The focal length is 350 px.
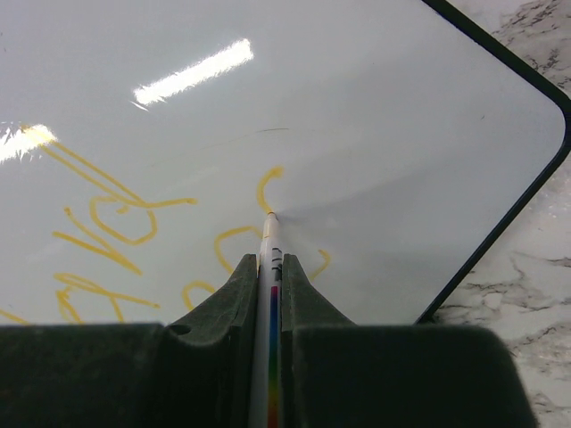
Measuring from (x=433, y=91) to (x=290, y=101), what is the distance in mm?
70

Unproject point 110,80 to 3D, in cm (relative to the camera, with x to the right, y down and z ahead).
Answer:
(-8.4, -6.4, 16.4)

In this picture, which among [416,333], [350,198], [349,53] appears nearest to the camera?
[416,333]

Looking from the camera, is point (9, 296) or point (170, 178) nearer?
point (170, 178)

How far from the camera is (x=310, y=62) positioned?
16.3 cm

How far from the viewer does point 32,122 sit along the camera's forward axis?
0.17 meters

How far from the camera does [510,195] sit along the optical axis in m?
0.19

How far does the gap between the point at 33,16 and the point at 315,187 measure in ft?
0.49

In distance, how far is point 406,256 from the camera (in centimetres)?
19.7

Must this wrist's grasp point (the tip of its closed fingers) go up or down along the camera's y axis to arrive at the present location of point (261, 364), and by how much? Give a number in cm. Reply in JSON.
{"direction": "down", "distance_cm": 2.1}

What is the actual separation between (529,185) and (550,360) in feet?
0.34

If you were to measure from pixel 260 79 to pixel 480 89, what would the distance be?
10.7 cm

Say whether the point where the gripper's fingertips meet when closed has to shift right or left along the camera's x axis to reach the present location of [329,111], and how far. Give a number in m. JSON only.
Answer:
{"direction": "right", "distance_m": 0.026}

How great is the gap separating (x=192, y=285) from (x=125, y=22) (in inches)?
5.32

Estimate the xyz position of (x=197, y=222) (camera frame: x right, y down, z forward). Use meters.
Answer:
(-0.048, 0.003, 0.186)

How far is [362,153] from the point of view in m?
0.18

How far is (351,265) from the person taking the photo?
0.646 feet

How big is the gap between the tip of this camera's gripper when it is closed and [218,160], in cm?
6.2

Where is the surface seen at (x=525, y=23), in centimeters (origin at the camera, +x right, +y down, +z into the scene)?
(14.5, -11.8, 21.2)

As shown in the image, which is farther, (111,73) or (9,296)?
(9,296)

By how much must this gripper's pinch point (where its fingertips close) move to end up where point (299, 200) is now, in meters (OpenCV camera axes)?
(0.012, -0.028, 0.035)

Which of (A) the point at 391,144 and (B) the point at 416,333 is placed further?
(A) the point at 391,144

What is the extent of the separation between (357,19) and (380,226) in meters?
0.10

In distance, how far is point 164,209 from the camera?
18.4 centimetres

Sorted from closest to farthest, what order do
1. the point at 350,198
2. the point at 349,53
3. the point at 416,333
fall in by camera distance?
1. the point at 416,333
2. the point at 349,53
3. the point at 350,198

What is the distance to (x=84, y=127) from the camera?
0.17 m

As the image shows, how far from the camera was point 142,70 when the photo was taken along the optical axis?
0.534ft
